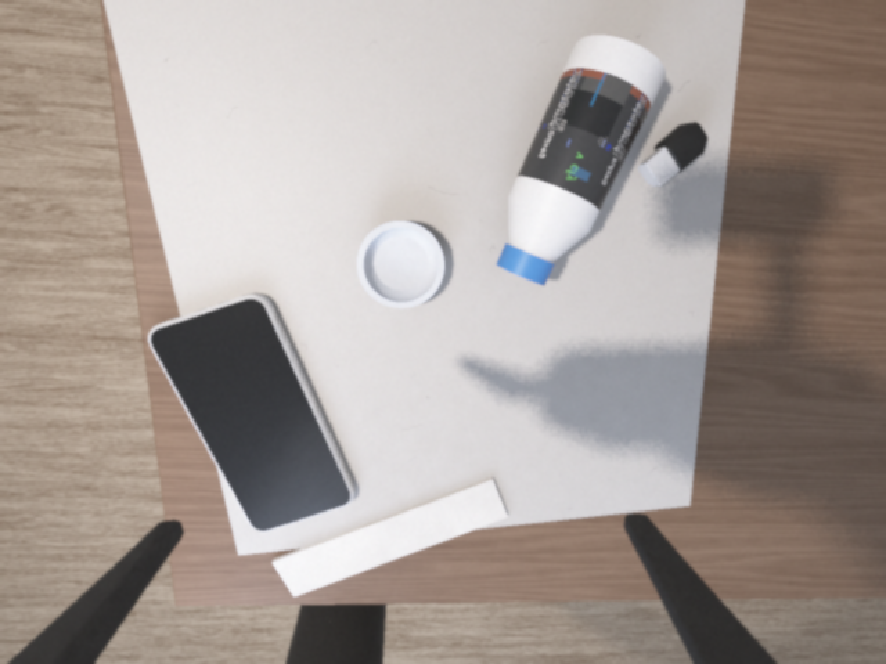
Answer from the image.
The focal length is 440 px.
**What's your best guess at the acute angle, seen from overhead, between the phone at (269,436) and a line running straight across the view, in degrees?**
72°

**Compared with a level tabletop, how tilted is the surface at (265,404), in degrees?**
0°

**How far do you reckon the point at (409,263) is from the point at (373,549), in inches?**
8.2 inches

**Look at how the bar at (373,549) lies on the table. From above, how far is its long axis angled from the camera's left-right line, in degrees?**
21°

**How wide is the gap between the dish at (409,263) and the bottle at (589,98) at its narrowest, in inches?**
1.2 inches

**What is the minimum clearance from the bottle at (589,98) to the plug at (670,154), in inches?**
0.8 inches

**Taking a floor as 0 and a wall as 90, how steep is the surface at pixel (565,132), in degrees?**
40°

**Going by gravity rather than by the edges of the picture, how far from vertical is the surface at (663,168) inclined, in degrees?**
90°

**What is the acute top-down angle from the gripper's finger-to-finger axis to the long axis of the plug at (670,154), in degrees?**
40°

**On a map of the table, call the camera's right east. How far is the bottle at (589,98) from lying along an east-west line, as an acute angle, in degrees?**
67°

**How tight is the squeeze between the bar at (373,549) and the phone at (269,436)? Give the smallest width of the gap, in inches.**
0.9 inches

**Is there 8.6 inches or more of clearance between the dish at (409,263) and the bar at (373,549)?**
nope

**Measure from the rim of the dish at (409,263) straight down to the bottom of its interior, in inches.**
0.4 inches

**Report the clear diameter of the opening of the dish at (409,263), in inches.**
1.7 inches

